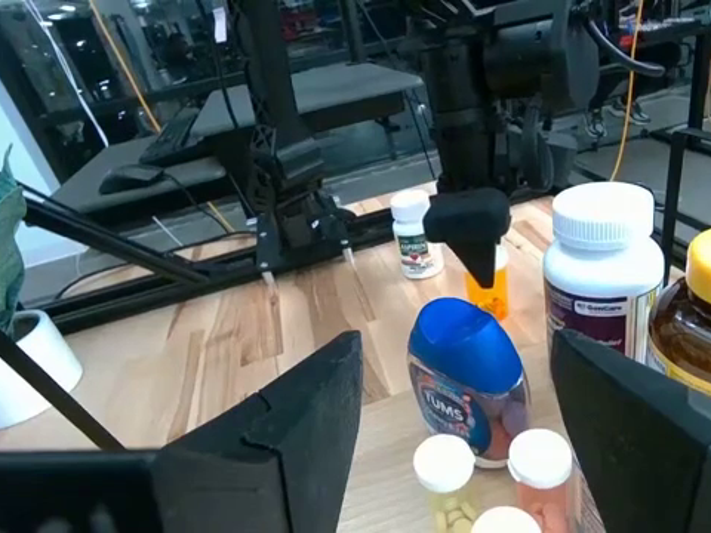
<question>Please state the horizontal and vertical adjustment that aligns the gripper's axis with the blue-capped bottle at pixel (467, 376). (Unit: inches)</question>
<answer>Right: 0.5 inches, down: 2.9 inches.</answer>
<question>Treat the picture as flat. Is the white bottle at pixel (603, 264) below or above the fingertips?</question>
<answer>Above.</answer>
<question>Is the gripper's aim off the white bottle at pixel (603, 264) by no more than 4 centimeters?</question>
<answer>No.</answer>
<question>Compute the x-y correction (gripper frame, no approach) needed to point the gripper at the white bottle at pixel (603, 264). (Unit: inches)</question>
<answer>Right: 3.2 inches, down: 1.1 inches.</answer>
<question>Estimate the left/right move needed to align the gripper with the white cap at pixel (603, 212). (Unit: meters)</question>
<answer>Right: 0.081 meters.</answer>
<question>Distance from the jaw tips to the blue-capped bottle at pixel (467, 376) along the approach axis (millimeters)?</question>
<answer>Approximately 103 millimeters.</answer>
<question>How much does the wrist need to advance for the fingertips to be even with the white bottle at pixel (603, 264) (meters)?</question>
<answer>Approximately 0.132 meters.</answer>
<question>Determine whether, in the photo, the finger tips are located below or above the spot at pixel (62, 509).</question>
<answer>Above.</answer>
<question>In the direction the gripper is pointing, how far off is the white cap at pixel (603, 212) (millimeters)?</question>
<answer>Approximately 137 millimeters.</answer>
